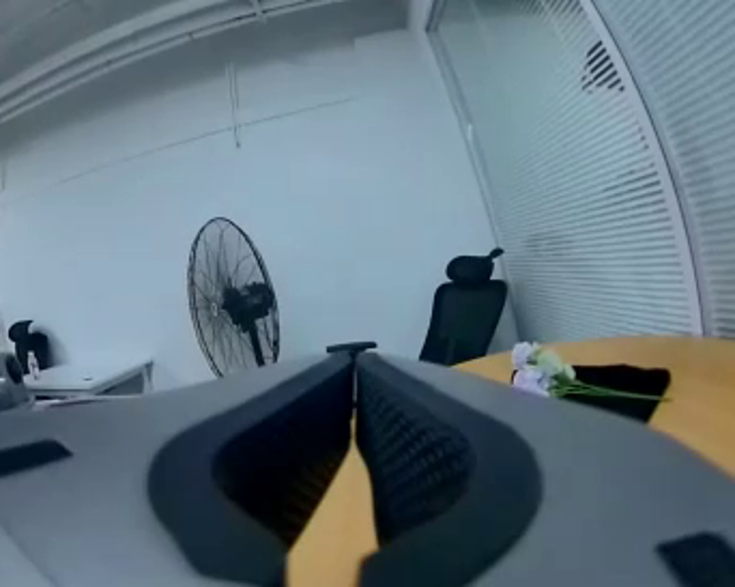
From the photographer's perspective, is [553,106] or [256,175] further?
[256,175]

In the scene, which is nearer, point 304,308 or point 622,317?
point 622,317

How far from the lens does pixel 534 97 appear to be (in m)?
0.944

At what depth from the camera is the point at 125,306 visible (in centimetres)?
189.9

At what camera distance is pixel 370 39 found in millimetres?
1743

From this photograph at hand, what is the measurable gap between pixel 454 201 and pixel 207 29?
189.4 cm

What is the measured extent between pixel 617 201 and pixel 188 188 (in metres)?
2.196

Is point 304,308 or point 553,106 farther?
point 304,308

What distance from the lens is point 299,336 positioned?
6.331ft

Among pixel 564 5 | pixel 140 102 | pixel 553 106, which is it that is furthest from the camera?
pixel 140 102

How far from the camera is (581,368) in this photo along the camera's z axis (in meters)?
0.665

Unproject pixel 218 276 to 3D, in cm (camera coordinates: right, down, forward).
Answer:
(-66.2, -5.2, 137.5)

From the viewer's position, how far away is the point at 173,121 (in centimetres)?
176.5

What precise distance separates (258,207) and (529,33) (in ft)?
5.480

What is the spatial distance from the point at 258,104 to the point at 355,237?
1100 mm

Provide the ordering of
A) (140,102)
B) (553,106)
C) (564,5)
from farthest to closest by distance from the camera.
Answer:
(140,102)
(553,106)
(564,5)

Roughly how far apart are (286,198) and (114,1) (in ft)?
6.935

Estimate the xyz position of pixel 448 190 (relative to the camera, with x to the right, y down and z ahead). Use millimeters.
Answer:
(488, -596, 1814)

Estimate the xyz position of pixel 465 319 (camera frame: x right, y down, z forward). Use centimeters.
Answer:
(43.1, 12.4, 144.5)

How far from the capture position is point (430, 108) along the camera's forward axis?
1.783 m

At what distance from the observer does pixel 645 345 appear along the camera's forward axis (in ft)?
2.231

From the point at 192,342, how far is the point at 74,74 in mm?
1977

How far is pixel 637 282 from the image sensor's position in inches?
31.11
